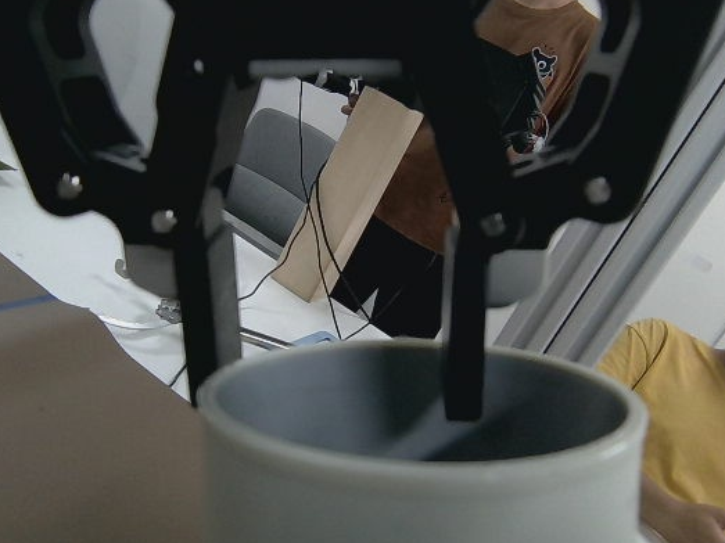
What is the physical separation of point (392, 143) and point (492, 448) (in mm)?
982

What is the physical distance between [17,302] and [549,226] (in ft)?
1.869

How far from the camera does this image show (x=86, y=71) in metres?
0.121

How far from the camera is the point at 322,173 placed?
115.6cm

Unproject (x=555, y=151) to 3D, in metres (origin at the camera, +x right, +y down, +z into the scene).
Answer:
(0.036, -0.022, 0.119)

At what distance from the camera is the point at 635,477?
4.87 inches

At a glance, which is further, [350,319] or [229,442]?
[350,319]

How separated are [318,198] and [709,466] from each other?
84.6cm

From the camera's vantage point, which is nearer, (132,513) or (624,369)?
(132,513)

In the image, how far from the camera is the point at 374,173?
1131 millimetres

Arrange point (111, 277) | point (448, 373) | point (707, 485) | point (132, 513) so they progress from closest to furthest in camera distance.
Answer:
point (448, 373) < point (132, 513) < point (111, 277) < point (707, 485)

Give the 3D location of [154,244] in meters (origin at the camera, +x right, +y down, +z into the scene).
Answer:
(-0.044, -0.006, 0.134)

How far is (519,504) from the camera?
10.3 centimetres

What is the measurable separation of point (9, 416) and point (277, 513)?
423 millimetres

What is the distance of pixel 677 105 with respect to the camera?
0.109 metres

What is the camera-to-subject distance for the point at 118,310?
843mm

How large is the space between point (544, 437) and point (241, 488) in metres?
0.084

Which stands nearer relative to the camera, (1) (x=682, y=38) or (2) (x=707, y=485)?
(1) (x=682, y=38)

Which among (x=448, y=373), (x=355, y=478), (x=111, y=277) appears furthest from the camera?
(x=111, y=277)

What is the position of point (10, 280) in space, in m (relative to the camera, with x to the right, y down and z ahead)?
(-0.332, 0.009, 0.598)

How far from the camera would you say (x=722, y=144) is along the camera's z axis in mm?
377

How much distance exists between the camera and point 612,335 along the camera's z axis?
0.410m

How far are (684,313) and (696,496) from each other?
3.874 ft
